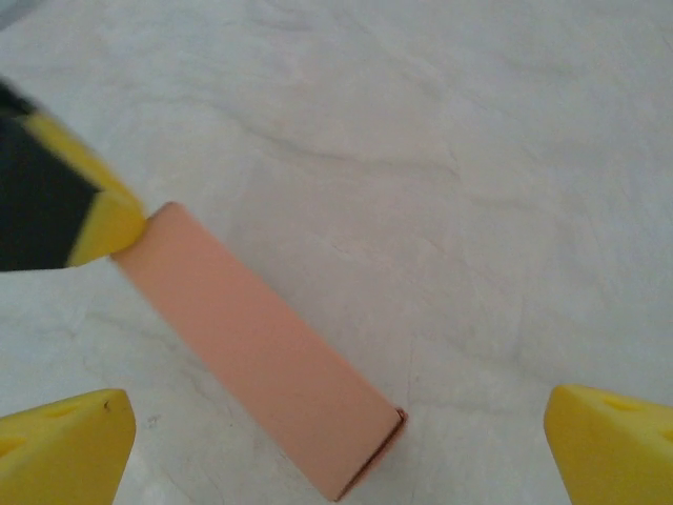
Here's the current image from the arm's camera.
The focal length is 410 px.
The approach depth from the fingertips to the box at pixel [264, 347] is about 2.6 inches.
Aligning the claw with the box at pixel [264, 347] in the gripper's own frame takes 1.1 inches to the left and 1.4 inches down.
